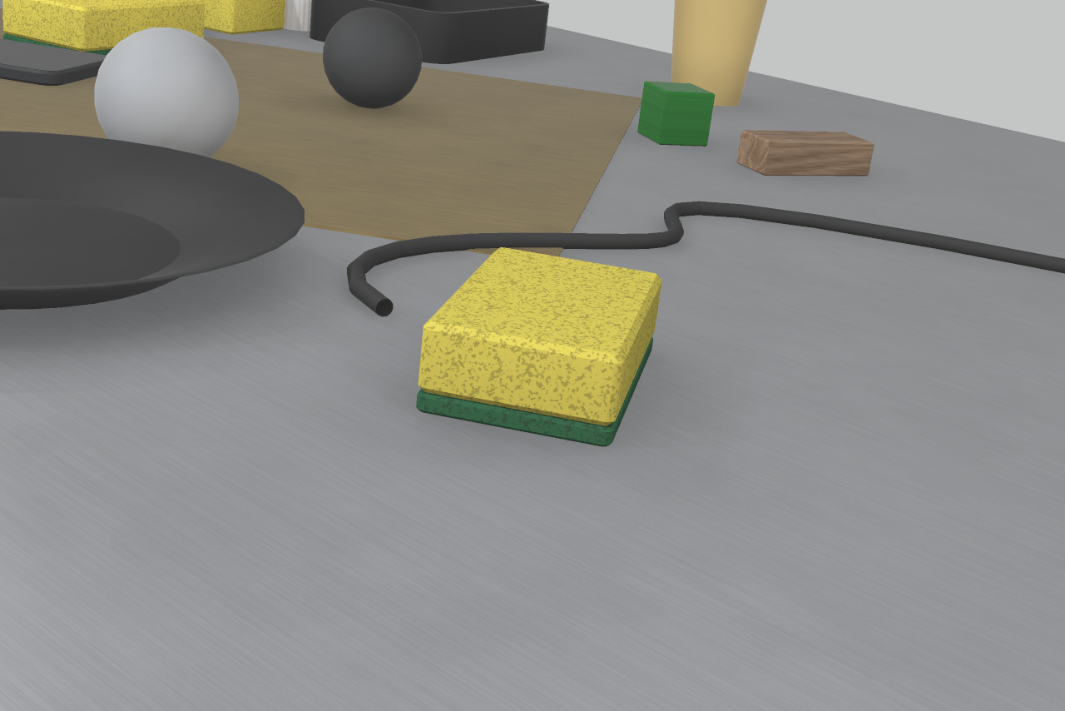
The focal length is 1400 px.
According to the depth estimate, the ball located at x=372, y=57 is 30.6 inches from the camera.
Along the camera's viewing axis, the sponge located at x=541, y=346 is 15.3 inches out.
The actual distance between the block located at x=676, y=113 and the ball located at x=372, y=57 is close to 7.0 inches.
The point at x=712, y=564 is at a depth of 13.3 inches.
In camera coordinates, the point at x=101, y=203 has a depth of 21.7 inches.
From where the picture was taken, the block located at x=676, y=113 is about 31.8 inches away.
